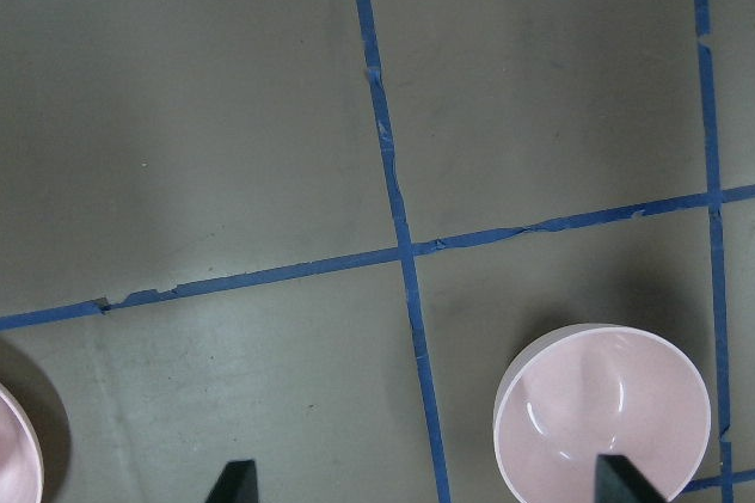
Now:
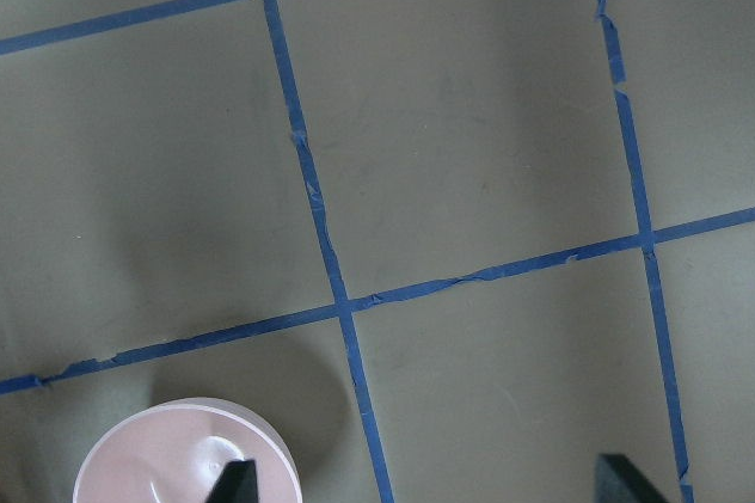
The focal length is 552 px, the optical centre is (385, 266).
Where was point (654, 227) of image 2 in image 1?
[722, 187]
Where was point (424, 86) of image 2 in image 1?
[505, 27]
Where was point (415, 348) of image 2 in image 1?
[474, 295]
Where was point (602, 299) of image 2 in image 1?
[664, 256]
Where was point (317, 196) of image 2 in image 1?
[387, 136]
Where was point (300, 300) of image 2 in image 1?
[363, 241]
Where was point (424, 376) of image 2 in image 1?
[481, 324]
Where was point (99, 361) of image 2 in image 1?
[160, 292]
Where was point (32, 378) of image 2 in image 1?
[92, 305]
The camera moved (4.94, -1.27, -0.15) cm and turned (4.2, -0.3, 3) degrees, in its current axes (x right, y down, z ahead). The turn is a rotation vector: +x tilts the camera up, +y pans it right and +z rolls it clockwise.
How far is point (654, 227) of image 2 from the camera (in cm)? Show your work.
Match in image 1: (722, 187)
Lens distortion: small
With the camera's turn undone = (722, 187) rotated by (-4.2, 0.3, -3) degrees = (719, 210)
Parallax in x = 719 − 654 = 65 px
Pixels from centre = 719 − 385 = 334 px
Depth = (focal length × move right − pixels from centre × move ahead) / parallax = (552 × 4.94 − 334 × (-0.15)) / 65 = (2726.88 − (-50.1)) / 65 = 2776.98 / 65 = 42.7 cm
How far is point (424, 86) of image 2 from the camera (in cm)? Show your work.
Match in image 1: (505, 27)
Lens distortion: small
With the camera's turn undone = (505, 27) rotated by (-4.2, 0.3, -3) degrees = (493, 68)
Parallax in x = 493 − 424 = 69 px
Pixels from centre = 493 − 385 = 108 px
Depth = (focal length × move right − pixels from centre × move ahead) / parallax = (552 × 4.94 − 108 × (-0.15)) / 69 = (2726.88 − (-16.2)) / 69 = 2743.08 / 69 = 39.8 cm
